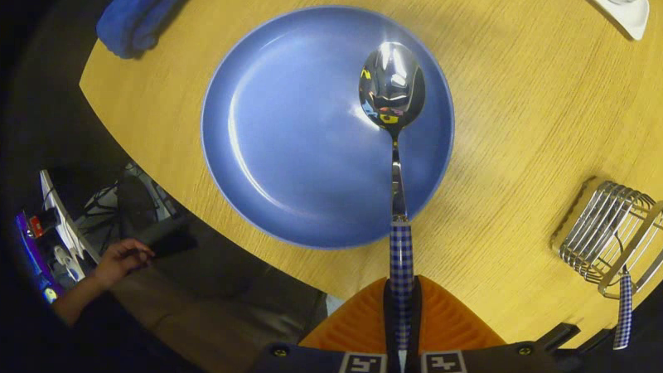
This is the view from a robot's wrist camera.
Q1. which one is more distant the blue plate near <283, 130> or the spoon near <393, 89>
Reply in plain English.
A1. Of the blue plate near <283, 130> and the spoon near <393, 89>, the more distant from the viewpoint is the blue plate.

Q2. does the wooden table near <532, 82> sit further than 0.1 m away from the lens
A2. yes

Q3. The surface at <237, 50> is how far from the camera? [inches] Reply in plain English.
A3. Looking through the camera, the surface at <237, 50> is about 7.3 in away.

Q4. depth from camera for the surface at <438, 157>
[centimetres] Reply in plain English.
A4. The surface at <438, 157> has a depth from the camera of 18.5 cm.

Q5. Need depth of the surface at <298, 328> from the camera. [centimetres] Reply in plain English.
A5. The distance between the lens and the surface at <298, 328> is 34.3 cm.

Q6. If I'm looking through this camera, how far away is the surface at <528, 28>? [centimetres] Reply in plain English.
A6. From the lens, the surface at <528, 28> is about 15.4 cm away.

